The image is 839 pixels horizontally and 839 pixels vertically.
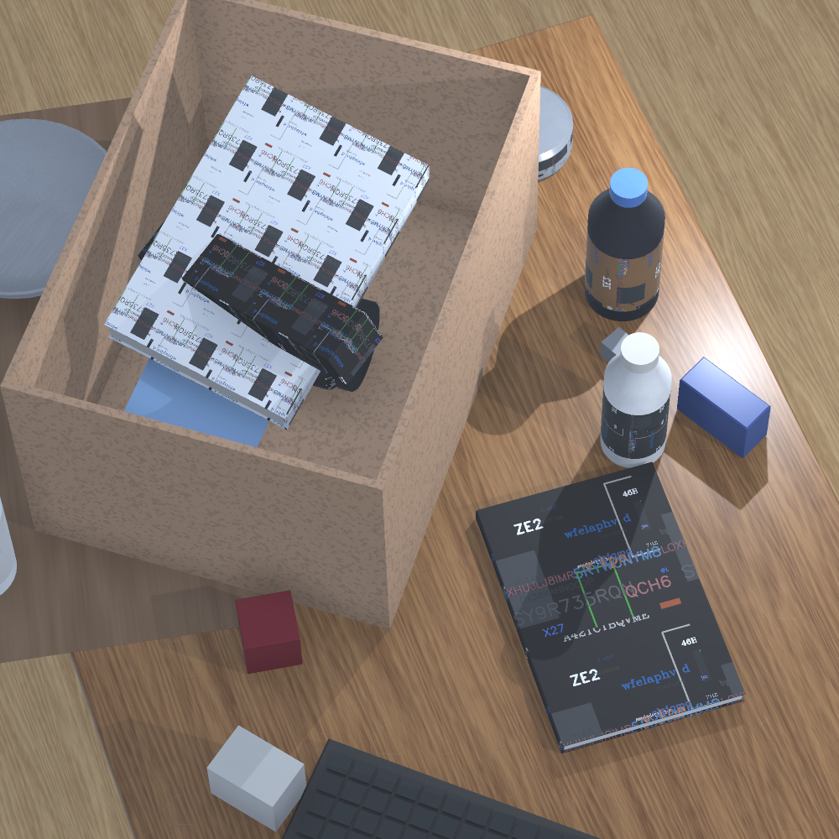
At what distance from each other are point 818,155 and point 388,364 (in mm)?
991

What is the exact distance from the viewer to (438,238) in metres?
2.73

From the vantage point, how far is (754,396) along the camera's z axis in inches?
102.09

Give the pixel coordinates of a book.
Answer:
(284, 216)

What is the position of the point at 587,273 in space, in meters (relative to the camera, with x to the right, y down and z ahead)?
(0.139, -0.120, 2.667)

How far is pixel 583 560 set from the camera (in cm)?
255.8

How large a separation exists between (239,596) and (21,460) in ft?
0.68

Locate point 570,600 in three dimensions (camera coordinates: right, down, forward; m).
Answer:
(0.119, 0.142, 2.539)

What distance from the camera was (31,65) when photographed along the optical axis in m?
3.59

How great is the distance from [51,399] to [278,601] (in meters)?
0.25

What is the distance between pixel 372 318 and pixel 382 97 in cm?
18.1

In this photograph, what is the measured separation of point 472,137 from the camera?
2.64 meters

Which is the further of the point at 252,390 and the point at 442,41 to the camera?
the point at 442,41

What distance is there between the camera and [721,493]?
2.60 m

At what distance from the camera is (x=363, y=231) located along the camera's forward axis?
2.49 metres

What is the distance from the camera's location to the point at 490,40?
3.60 meters

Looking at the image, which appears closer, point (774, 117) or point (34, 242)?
point (34, 242)

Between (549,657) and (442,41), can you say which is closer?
(549,657)
